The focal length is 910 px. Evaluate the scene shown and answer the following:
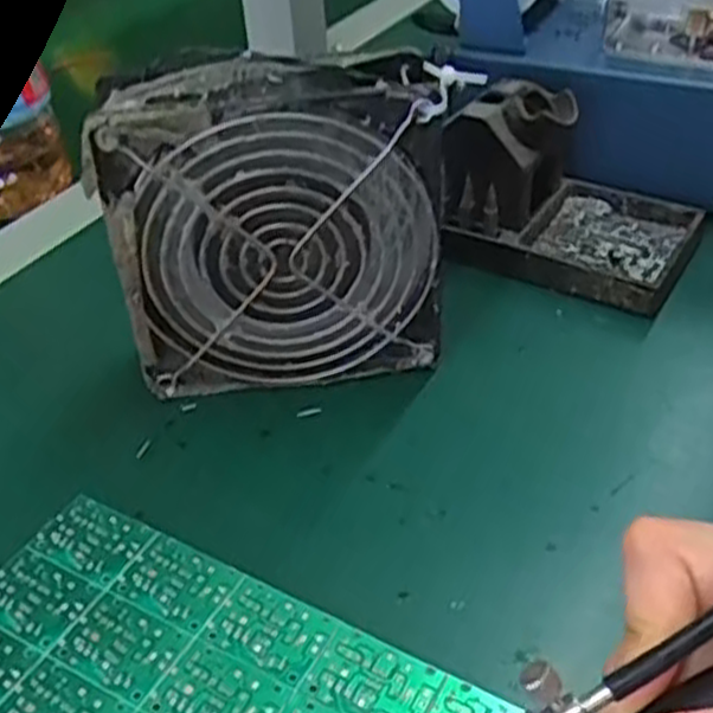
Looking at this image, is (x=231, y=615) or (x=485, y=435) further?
(x=485, y=435)

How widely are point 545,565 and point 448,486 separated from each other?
0.149 feet

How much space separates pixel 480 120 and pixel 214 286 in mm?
150

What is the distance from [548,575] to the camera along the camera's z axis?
29.6 centimetres

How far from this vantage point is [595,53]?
17.77 inches

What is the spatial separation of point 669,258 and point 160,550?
0.262 m

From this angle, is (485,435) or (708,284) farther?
(708,284)

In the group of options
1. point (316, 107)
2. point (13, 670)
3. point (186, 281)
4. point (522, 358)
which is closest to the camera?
point (13, 670)

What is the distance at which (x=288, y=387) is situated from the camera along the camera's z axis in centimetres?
36.9

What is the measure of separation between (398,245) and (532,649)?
150 mm

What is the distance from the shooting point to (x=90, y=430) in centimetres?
35.2

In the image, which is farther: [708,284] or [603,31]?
[603,31]

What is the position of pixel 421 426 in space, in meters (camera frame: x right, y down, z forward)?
(0.025, 0.027, 0.349)

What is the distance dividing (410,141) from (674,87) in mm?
178

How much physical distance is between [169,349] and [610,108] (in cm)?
24.6

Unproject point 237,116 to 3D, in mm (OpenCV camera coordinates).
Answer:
(-39, -79, 299)

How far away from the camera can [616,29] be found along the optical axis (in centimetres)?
47.2

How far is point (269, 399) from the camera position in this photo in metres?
0.366

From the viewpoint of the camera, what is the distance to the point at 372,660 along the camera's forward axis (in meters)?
0.256

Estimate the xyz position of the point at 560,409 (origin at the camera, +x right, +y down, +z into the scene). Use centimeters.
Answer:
(8.1, 2.1, 35.8)

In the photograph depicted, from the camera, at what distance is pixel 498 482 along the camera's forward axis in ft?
1.069

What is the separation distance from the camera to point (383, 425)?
1.150 feet

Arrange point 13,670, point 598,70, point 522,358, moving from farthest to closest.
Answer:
point 598,70
point 522,358
point 13,670
